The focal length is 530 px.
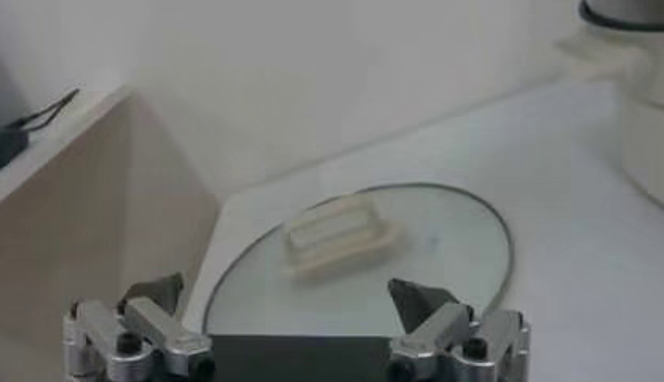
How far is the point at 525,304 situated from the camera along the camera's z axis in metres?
0.384

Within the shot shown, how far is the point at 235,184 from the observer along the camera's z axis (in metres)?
0.750

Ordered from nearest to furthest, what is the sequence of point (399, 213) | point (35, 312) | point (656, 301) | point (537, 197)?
point (656, 301)
point (537, 197)
point (399, 213)
point (35, 312)

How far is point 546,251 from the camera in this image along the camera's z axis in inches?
16.60

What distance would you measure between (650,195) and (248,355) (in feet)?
1.260

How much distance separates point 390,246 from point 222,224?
0.263 meters

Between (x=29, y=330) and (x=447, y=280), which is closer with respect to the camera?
(x=447, y=280)

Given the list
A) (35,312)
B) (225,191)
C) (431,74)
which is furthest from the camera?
(35,312)

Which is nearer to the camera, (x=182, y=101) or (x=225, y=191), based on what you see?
(x=182, y=101)

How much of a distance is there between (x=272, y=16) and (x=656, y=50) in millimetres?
440

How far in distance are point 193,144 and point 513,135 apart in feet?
1.354

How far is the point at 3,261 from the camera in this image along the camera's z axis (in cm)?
81.1

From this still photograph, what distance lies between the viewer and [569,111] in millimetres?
598

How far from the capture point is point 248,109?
70.3cm

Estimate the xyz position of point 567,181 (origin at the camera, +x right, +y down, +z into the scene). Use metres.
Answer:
(0.204, -0.010, 0.489)

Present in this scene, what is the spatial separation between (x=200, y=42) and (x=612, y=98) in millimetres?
483

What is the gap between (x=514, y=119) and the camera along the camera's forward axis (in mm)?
626

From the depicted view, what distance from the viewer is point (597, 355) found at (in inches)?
13.10

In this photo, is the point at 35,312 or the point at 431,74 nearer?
the point at 431,74

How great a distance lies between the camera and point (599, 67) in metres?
0.354

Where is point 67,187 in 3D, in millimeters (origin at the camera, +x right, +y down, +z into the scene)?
(-402, -4, 756)

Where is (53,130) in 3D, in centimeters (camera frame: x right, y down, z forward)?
(-30.9, -6.7, 54.5)

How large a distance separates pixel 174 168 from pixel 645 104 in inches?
22.54
